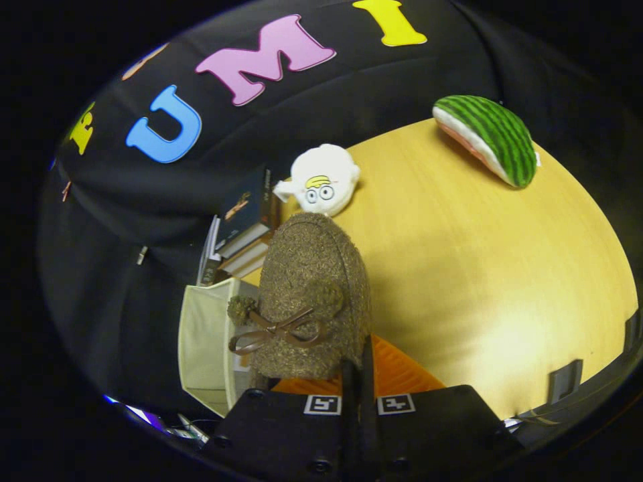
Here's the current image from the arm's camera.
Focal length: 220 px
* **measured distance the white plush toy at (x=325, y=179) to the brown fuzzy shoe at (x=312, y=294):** 361 mm.
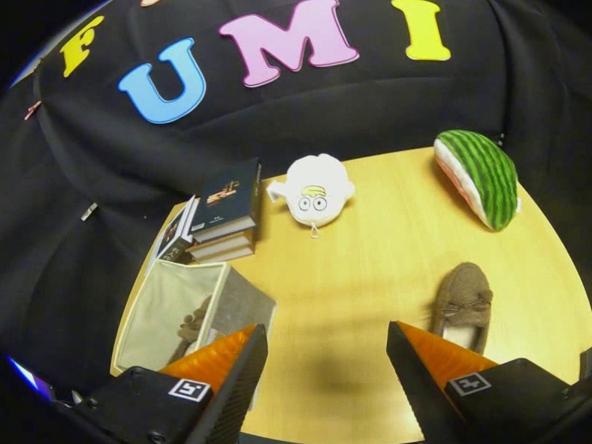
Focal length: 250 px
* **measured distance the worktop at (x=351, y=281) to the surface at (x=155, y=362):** 429 mm.
